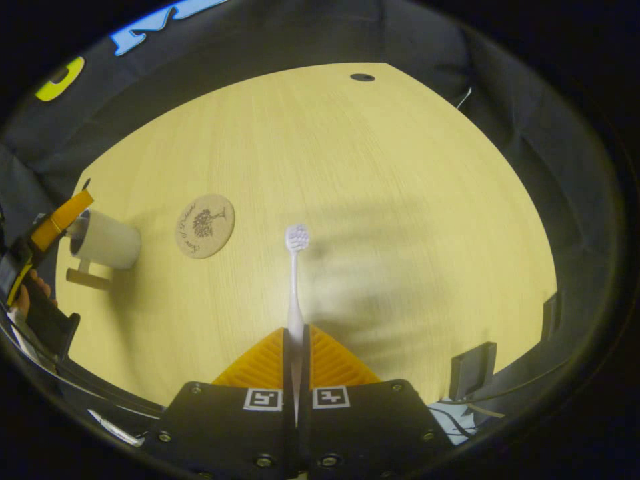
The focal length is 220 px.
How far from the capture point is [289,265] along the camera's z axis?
238mm

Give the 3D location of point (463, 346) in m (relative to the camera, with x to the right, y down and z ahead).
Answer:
(0.172, 0.129, 0.183)

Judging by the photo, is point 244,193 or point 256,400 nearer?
point 256,400

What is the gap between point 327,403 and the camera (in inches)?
2.32

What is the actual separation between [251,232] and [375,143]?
0.742 ft

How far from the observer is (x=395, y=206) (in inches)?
9.80

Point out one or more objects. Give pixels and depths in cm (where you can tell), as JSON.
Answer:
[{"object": "wooden table", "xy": [401, 200], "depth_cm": 25.1}, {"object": "coaster", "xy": [205, 217], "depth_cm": 26.8}, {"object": "dark bracket", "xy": [471, 370]}, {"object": "cup", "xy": [108, 239], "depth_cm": 19.7}, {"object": "white toothbrush", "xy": [293, 287]}]

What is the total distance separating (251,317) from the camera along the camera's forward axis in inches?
8.66

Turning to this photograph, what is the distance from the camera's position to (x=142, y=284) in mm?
244

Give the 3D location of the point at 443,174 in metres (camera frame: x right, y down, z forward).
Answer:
(0.172, -0.105, 0.256)

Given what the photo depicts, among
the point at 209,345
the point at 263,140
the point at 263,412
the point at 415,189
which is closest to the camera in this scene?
the point at 263,412

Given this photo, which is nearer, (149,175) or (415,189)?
(415,189)

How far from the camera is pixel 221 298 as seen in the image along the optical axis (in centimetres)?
23.0

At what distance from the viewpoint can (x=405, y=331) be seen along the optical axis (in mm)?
200

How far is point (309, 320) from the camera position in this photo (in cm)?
21.5

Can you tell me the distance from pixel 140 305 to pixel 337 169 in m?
0.363

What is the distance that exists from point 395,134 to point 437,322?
0.970 feet

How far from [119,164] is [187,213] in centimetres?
43.0
